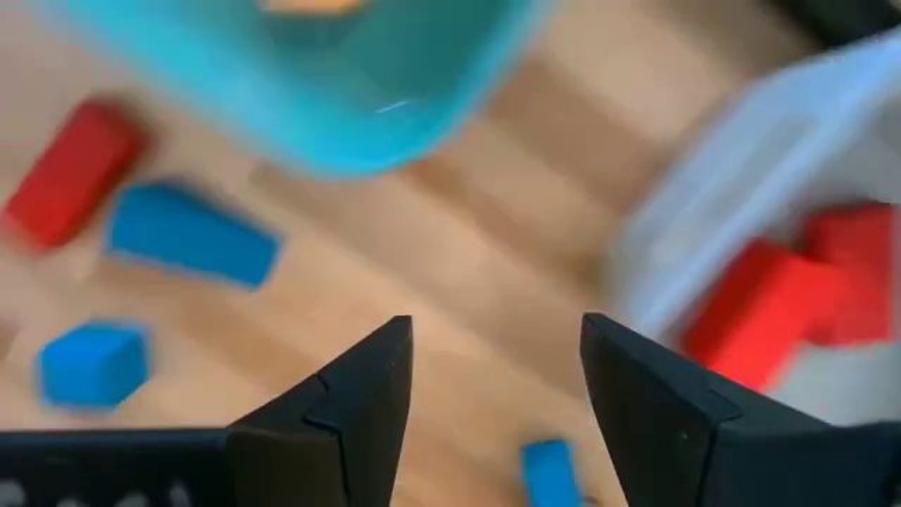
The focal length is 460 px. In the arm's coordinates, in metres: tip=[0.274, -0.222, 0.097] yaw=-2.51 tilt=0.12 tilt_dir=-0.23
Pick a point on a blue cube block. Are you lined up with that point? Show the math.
Blue cube block: pixel (549, 469)
Going straight down, the gripper lands at: (499, 234)
Offset right in the image ≈ 0.030 m
Offset up in the image ≈ -0.123 m
Image right, in the arm's axes = (cos(yaw), sin(yaw)) = (cos(-2.51), sin(-2.51)) = (-0.807, -0.590)
Image up, in the arm's axes = (-sin(yaw), cos(yaw)) = (0.590, -0.807)
Move = offset right × image right + offset up × image up = 0.030 × (-0.807, -0.590) + (-0.123) × (0.590, -0.807) = (-0.097, 0.082) m
Goal = tip + move = (0.274, -0.222) + (-0.097, 0.082) = (0.177, -0.140) m
Distance to move = √((-0.097)² + 0.082²) = 0.127 m
Lined up (within 0.02 m)? 0.127 ≥ 0.02, so no
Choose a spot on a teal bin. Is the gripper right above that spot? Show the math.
Teal bin: pixel (342, 92)
Going straight down, the gripper lands at: (499, 234)
Offset right in the image ≈ -0.068 m
Offset up in the image ≈ 0.062 m
Image right, in the arm's axes = (cos(yaw), sin(yaw)) = (cos(-2.51), sin(-2.51)) = (-0.807, -0.590)
Image up, in the arm's axes = (-sin(yaw), cos(yaw)) = (0.590, -0.807)
Move = offset right × image right + offset up × image up = -0.068 × (-0.807, -0.590) + 0.062 × (0.590, -0.807) = (0.091, -0.010) m
Goal = tip + move = (0.274, -0.222) + (0.091, -0.010) = (0.365, -0.232) m
Distance to move = √(0.091² + (-0.010)²) = 0.092 m
Lined up (within 0.02 m)? 0.092 ≥ 0.02, so no
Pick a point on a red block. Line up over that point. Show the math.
Red block: pixel (95, 149)
Going straight down, the gripper lands at: (499, 234)
Offset right in the image ≈ -0.169 m
Offset up in the image ≈ 0.038 m
Image right, in the arm's axes = (cos(yaw), sin(yaw)) = (cos(-2.51), sin(-2.51)) = (-0.807, -0.590)
Image up, in the arm's axes = (-sin(yaw), cos(yaw)) = (0.590, -0.807)
Move = offset right × image right + offset up × image up = -0.169 × (-0.807, -0.590) + 0.038 × (0.590, -0.807) = (0.159, 0.069) m
Goal = tip + move = (0.274, -0.222) + (0.159, 0.069) = (0.433, -0.153) m
Distance to move = √(0.159² + 0.069²) = 0.173 m
Already lined up (within 0.02 m)? 0.173 ≥ 0.02, so no
